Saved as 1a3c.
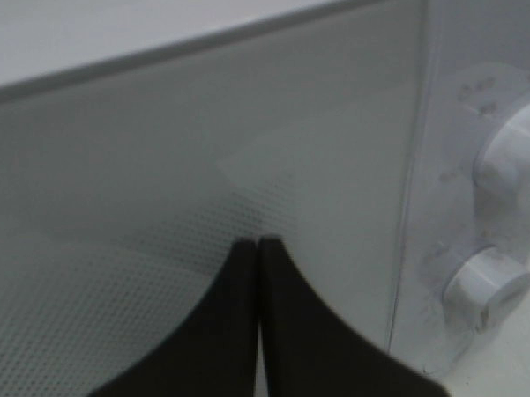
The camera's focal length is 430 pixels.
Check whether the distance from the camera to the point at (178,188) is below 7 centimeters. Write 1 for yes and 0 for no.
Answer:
0
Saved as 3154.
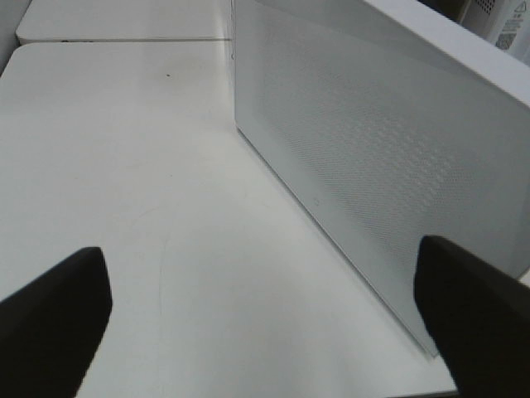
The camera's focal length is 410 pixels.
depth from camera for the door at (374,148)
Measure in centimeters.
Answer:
32.5
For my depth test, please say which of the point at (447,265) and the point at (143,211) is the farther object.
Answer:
point at (143,211)
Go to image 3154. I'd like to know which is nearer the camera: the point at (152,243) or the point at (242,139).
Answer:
point at (152,243)
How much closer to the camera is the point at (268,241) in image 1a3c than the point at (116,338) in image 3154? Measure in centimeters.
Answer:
25.2
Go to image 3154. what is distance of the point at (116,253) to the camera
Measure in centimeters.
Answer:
42.3
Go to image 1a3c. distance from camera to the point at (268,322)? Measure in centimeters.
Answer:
8.9
